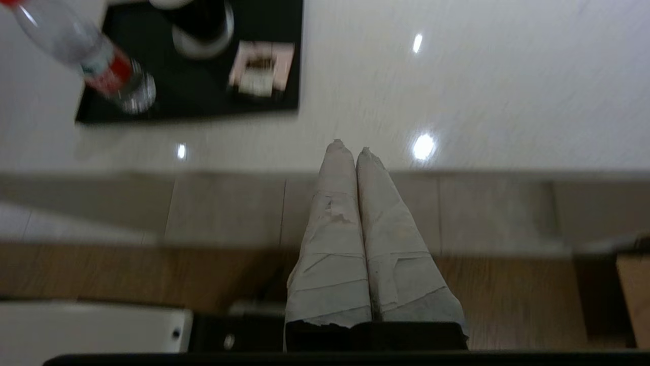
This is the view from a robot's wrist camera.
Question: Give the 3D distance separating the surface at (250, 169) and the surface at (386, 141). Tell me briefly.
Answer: approx 0.188 metres

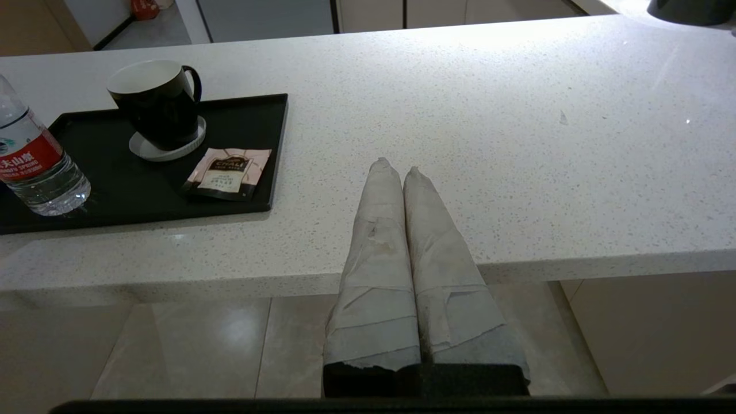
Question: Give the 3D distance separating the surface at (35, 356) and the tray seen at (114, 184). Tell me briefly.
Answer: approx 0.832 metres

